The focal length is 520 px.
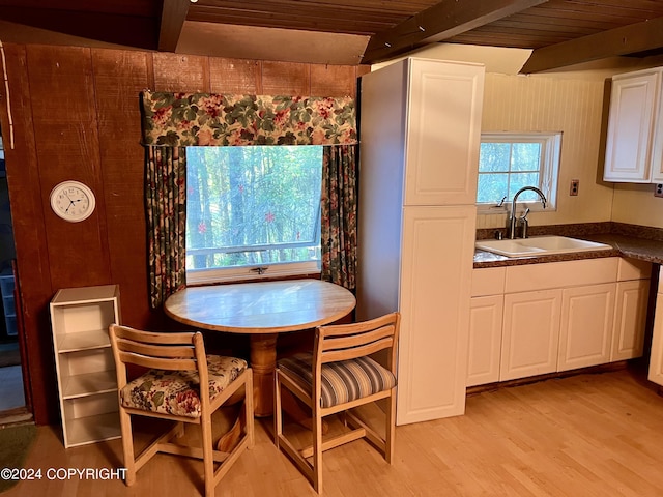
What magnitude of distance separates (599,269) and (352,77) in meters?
1.89

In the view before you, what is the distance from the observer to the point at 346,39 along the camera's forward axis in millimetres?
2801

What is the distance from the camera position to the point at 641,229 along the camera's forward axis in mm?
3639

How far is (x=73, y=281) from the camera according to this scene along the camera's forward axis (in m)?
2.72

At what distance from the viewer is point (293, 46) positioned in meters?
2.77

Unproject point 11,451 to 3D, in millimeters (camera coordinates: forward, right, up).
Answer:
(2527, -1561, -994)

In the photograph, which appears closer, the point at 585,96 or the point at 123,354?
the point at 123,354

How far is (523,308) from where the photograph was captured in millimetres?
3008

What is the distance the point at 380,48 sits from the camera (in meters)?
2.77

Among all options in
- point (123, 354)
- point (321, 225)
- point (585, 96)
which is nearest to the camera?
point (123, 354)

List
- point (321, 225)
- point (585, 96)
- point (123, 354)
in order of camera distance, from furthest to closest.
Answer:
point (585, 96)
point (321, 225)
point (123, 354)

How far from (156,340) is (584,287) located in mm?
2488

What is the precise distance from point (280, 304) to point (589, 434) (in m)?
1.76

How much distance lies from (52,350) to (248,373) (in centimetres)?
112

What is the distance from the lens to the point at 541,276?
301cm

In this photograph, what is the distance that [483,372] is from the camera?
3008mm

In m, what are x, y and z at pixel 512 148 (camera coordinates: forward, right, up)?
(3.54, 1.24, 0.68)

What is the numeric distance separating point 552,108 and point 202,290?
2.60 metres

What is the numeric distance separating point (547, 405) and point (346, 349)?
4.84ft

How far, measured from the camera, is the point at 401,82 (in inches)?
98.3

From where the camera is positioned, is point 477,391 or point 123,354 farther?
point 477,391

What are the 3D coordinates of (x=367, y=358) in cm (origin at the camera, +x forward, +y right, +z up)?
(252, 17, -54)
